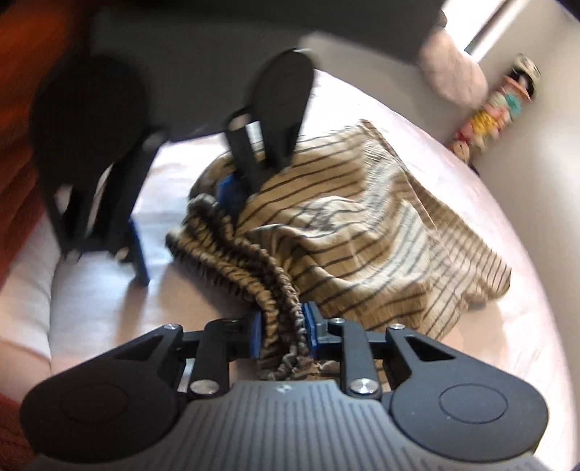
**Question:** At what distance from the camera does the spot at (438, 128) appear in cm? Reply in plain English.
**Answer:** From the look of it, the spot at (438, 128) is 177.9 cm from the camera.

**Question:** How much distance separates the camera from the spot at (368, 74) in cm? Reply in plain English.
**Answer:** The camera is separated from the spot at (368, 74) by 142.3 cm.

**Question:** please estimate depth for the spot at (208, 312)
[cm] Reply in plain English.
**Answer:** The spot at (208, 312) lies at roughly 17.0 cm from the camera.

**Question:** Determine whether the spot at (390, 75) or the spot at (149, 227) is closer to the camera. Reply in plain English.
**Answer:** Between the spot at (390, 75) and the spot at (149, 227), the one more in the foreground is the spot at (149, 227).

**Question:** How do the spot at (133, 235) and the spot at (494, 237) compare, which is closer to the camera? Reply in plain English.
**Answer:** In the comparison between the spot at (133, 235) and the spot at (494, 237), the closer to the camera is the spot at (133, 235).

